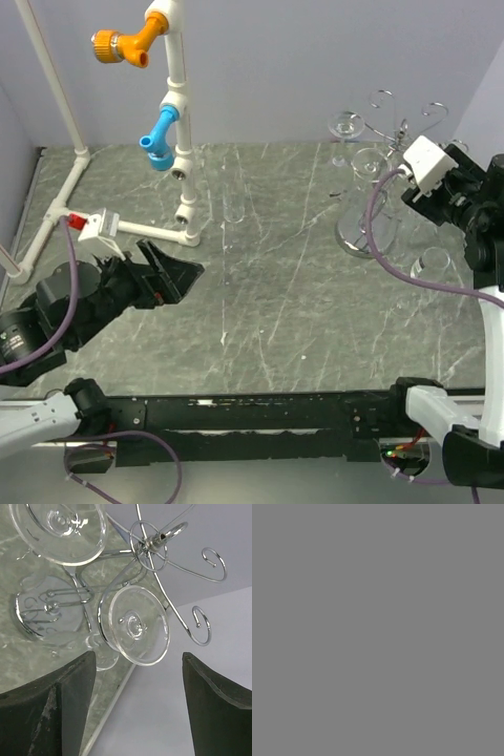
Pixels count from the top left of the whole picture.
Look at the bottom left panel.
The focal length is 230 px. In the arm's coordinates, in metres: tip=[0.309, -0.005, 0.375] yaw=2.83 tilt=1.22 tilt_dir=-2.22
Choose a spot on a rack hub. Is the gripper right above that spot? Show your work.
Rack hub: at (154, 539)
Spot straight below the gripper: (9, 670)
Offset right in the image ≈ 0.049 m
Offset up in the image ≈ 0.125 m
Image right, in the arm's axes = (cos(yaw), sin(yaw)) = (cos(2.83), sin(2.83)) = (-0.952, 0.307)
Image up, in the arm's axes = (-sin(yaw), cos(yaw)) = (-0.307, -0.952)
Move = offset right × image right + offset up × image up = 0.049 × (-0.952, 0.307) + 0.125 × (-0.307, -0.952) = (-0.085, -0.104) m
Target = tip + move = (0.309, -0.005) + (-0.085, -0.104) = (0.224, -0.109) m
Distance to move = √((-0.085)² + (-0.104)²) = 0.134 m
Lined up (within 0.02 m)? 0.134 ≥ 0.02, so no
